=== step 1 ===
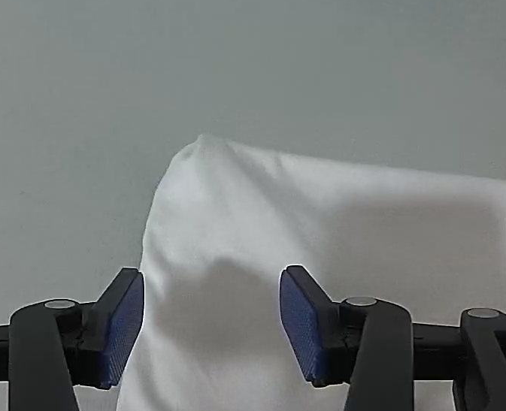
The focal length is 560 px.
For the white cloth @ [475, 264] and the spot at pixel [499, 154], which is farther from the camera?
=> spot at pixel [499, 154]
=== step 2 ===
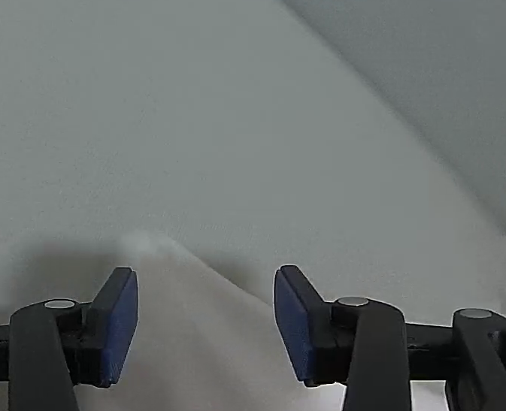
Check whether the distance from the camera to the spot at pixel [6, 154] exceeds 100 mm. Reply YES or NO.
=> YES.
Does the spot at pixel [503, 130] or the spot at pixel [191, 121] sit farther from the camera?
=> spot at pixel [503, 130]
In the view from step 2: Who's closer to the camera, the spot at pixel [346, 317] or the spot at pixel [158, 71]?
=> spot at pixel [346, 317]
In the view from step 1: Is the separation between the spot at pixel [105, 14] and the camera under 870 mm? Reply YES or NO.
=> YES.
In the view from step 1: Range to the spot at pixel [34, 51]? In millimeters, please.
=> 321
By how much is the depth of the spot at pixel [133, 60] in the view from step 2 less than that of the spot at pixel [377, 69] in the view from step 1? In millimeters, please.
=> 91
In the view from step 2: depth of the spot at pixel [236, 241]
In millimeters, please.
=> 287
